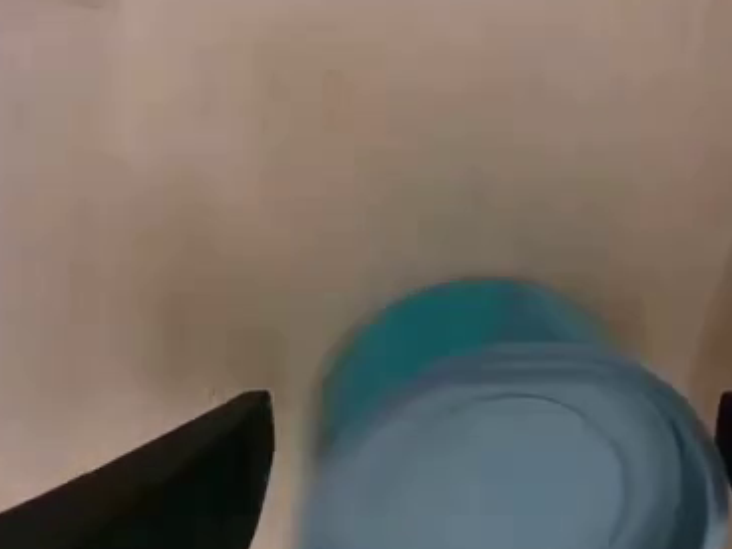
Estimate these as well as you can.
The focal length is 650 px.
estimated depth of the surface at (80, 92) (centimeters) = 11
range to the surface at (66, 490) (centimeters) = 7
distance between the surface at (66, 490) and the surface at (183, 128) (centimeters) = 6
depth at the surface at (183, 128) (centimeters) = 11
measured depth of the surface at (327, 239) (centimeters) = 11
